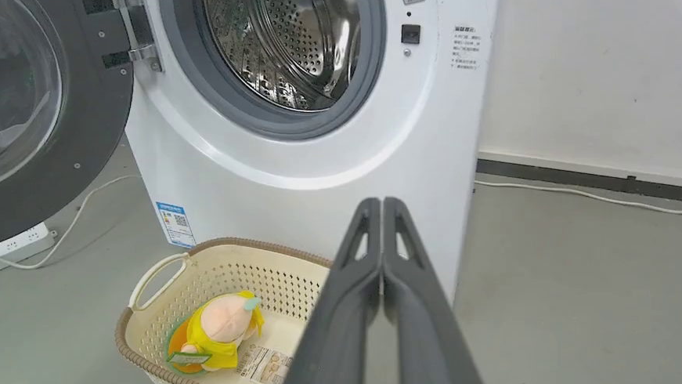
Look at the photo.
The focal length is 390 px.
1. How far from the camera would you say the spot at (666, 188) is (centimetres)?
89.5 cm.
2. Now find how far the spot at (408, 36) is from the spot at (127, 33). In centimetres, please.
40.7 cm.
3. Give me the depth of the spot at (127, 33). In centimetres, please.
57.0 cm.
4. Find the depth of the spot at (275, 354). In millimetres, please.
639 mm.
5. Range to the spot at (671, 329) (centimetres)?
61.6 cm.
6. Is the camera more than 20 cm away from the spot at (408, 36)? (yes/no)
Yes.
